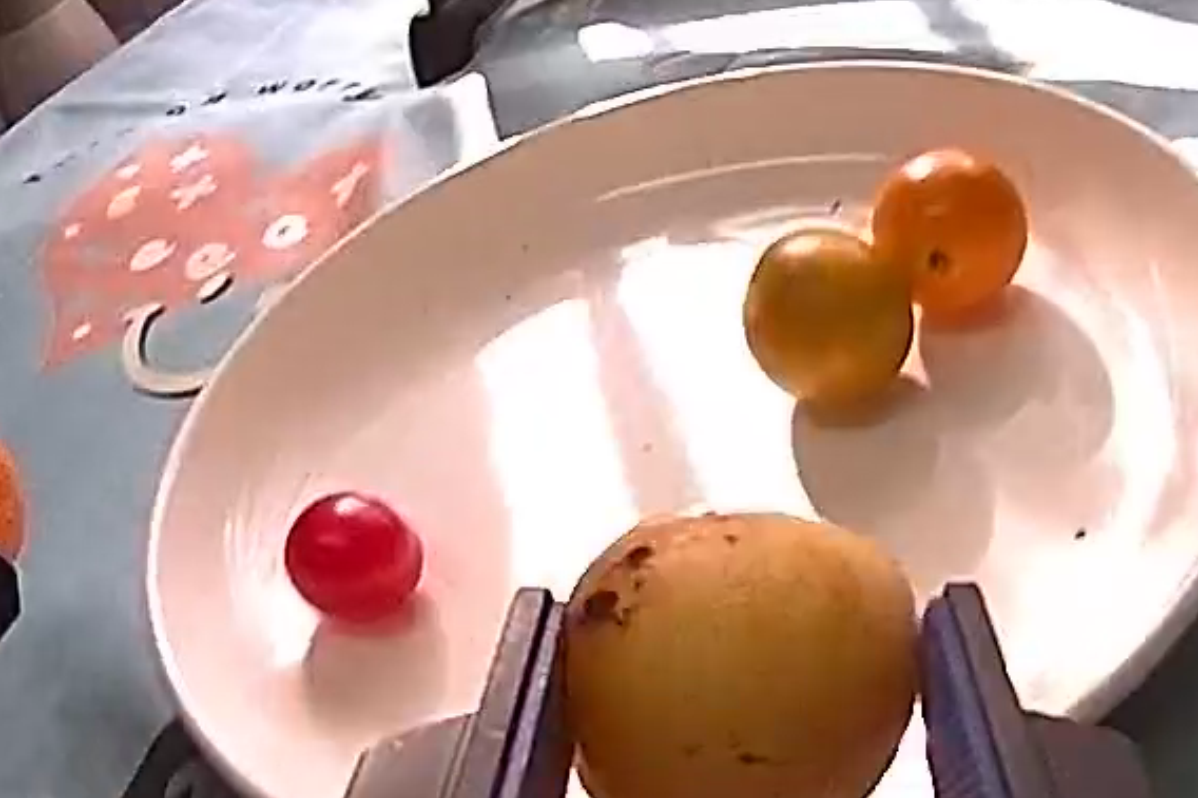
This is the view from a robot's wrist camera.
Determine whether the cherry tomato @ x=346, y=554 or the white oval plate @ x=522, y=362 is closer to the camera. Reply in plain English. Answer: Depth-wise, of the cherry tomato @ x=346, y=554 and the white oval plate @ x=522, y=362, the nearer is the cherry tomato.
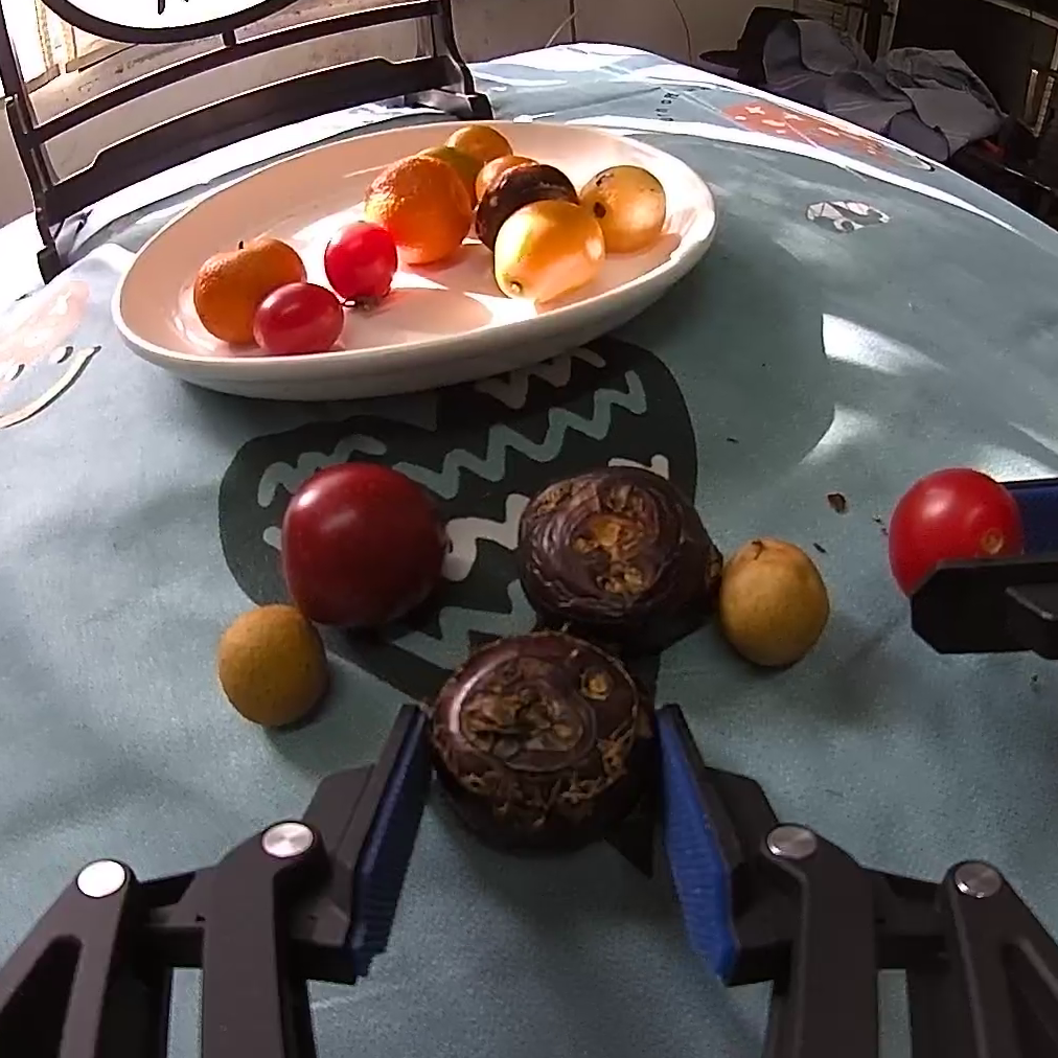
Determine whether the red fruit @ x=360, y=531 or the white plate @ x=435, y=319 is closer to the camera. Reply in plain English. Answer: Depth-wise, of the red fruit @ x=360, y=531 and the white plate @ x=435, y=319, the nearer is the red fruit.
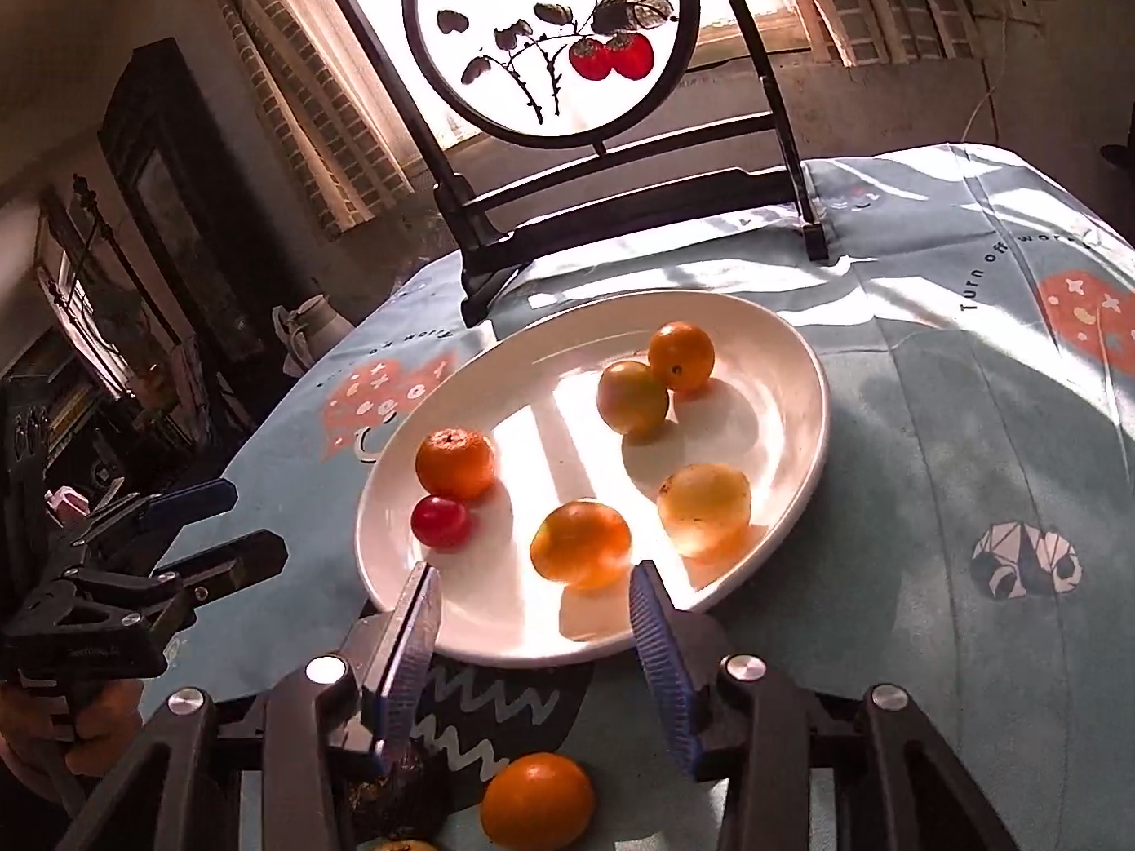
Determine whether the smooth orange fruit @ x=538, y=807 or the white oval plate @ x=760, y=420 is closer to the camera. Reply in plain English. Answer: Depth-wise, of the smooth orange fruit @ x=538, y=807 and the white oval plate @ x=760, y=420, the nearer is the smooth orange fruit.
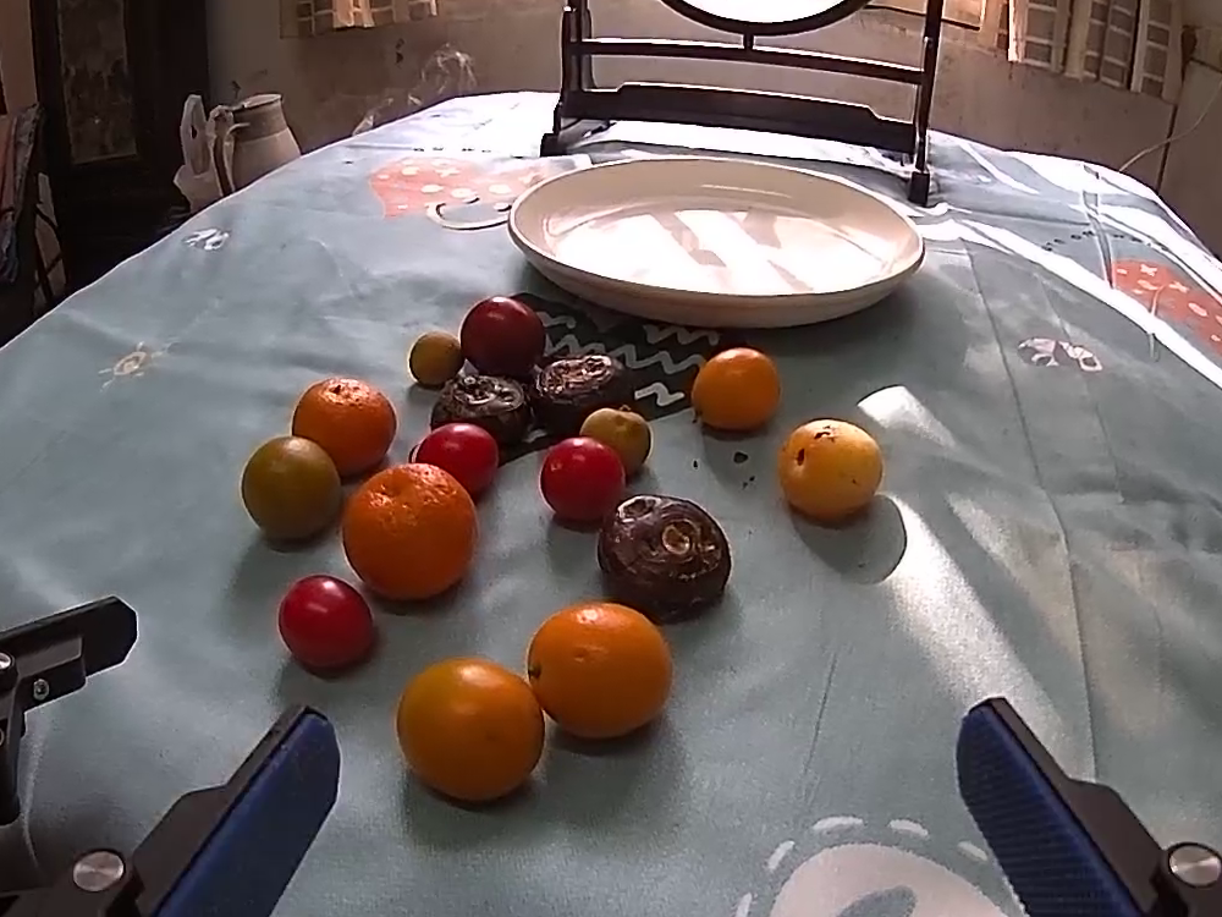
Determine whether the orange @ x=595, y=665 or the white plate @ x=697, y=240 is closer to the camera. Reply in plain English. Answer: Depth-wise, of the orange @ x=595, y=665 and the white plate @ x=697, y=240, the nearer is the orange.
